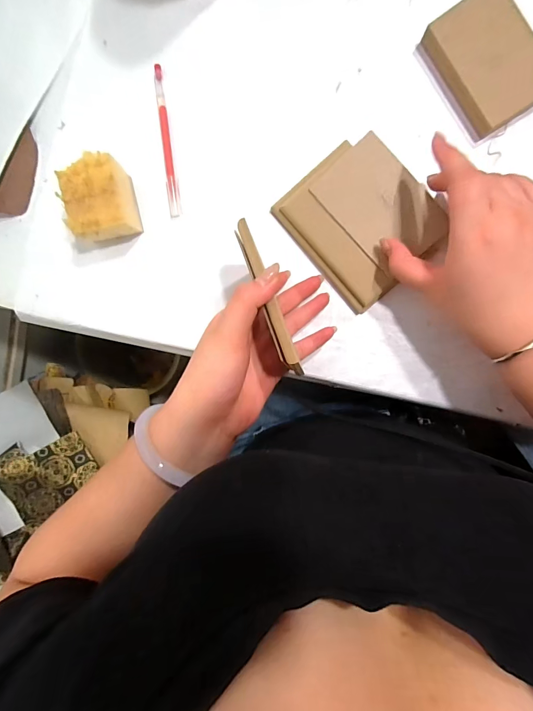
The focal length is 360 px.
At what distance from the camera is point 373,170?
1.063ft

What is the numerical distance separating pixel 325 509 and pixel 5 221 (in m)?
0.429

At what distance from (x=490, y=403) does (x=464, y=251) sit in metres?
0.165

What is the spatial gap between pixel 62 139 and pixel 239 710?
467mm

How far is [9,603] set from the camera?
0.800ft

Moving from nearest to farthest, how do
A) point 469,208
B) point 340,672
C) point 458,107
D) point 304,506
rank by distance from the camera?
point 340,672 < point 304,506 < point 469,208 < point 458,107

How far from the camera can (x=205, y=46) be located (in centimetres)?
34.9

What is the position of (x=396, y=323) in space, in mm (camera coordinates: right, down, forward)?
(128, -31, 352)

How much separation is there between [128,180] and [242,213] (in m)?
0.117

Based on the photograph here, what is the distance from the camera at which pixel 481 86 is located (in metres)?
0.310

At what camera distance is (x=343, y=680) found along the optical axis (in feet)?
0.489

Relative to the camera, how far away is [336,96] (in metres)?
0.340

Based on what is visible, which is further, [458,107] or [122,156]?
[122,156]

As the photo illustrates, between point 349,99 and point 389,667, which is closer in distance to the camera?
point 389,667

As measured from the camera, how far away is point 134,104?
0.357 metres

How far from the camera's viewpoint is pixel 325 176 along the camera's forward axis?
0.331 metres

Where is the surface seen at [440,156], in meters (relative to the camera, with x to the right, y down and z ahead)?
(0.133, -0.152, 0.272)

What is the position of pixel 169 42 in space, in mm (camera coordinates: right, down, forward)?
(-95, -306, 350)

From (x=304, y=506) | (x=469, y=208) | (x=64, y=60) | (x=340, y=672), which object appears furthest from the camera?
(x=64, y=60)

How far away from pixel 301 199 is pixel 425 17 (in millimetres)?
198

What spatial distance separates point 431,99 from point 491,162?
0.080 meters

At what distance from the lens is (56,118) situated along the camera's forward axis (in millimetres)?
365
